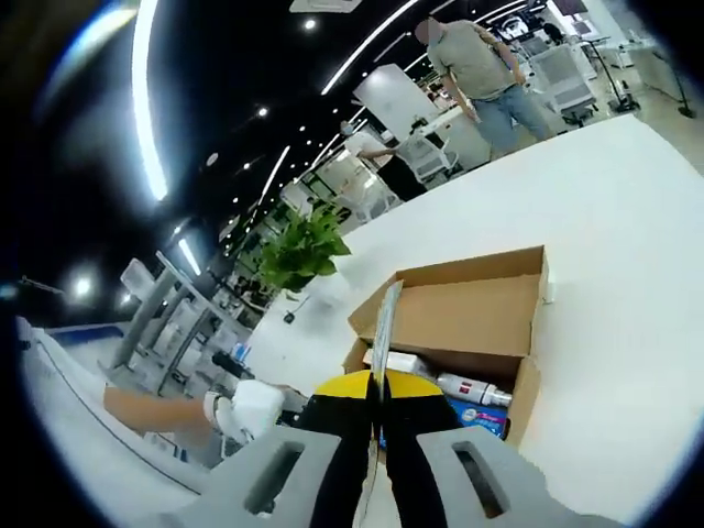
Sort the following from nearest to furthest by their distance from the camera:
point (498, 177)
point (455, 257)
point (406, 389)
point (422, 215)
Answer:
1. point (406, 389)
2. point (455, 257)
3. point (498, 177)
4. point (422, 215)

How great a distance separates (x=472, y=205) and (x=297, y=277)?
22.99 inches

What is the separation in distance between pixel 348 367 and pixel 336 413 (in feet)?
1.064

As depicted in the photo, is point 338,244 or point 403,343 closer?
point 403,343

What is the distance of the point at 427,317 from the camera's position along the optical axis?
34.3cm

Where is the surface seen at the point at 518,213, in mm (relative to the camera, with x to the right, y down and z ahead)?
(341, -124, 438)

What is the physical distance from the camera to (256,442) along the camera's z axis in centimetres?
5.2

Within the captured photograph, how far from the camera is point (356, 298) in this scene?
2.436 ft

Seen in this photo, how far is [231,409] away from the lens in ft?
0.654

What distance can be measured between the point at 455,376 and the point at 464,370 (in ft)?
0.048

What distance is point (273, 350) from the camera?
0.979 meters

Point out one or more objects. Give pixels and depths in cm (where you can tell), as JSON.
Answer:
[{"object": "person", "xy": [484, 66]}, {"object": "potted plant", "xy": [297, 248], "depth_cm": 69.7}, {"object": "box", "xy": [462, 314], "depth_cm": 30.0}]

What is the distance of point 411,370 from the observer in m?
0.296

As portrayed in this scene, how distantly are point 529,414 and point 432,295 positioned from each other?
259 millimetres

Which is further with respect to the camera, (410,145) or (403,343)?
(410,145)

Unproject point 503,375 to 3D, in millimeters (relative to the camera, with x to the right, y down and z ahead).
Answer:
(162, 128, 223)

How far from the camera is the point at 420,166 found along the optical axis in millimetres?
2423

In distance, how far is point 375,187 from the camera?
2.880m
